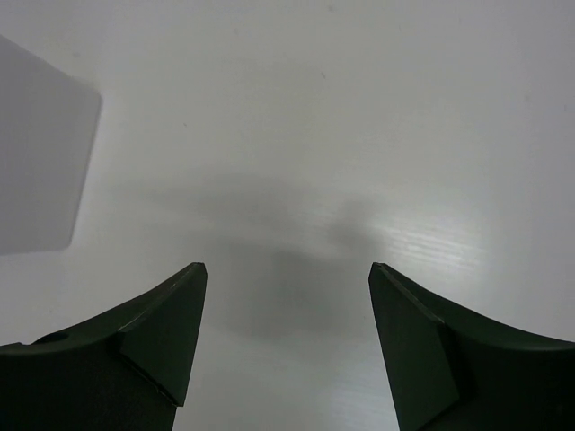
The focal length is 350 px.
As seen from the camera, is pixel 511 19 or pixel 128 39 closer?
pixel 511 19

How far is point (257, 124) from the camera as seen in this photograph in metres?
0.284

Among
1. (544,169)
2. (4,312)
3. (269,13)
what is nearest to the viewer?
(544,169)

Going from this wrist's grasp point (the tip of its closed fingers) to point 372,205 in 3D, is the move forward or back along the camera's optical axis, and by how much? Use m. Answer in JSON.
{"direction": "forward", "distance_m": 0.120}

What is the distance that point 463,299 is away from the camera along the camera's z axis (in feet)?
0.842

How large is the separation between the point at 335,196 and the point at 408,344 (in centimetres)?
18.0

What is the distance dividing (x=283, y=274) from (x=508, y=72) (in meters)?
0.226

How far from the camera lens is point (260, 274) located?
0.918ft

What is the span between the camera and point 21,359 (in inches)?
1.88

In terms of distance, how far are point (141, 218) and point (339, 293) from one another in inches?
6.88

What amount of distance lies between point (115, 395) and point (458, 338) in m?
0.072

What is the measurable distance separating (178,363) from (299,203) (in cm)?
18.0

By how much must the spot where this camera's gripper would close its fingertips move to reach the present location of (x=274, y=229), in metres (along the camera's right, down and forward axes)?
(-0.013, -0.014, 0.130)

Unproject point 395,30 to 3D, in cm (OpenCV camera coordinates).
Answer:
(7.9, -14.6, 27.1)

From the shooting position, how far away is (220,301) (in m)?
0.284

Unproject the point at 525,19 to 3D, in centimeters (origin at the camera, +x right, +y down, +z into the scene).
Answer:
(17.0, -14.8, 25.7)

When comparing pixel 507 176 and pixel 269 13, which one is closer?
pixel 507 176

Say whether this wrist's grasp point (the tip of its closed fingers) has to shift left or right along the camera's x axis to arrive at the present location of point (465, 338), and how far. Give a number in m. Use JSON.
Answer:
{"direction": "right", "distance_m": 0.037}

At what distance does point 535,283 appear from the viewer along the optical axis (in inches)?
9.83

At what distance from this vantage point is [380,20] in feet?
0.895

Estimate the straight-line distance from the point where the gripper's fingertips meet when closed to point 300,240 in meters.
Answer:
0.127

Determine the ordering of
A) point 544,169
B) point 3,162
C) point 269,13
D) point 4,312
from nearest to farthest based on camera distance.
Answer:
point 3,162
point 544,169
point 269,13
point 4,312

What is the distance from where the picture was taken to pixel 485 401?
63 millimetres

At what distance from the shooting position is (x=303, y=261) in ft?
0.902

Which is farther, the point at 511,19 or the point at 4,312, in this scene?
the point at 4,312

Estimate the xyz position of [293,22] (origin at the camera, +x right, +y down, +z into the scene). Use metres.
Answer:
(-0.001, -0.159, 0.283)

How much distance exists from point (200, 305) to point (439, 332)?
0.092 meters
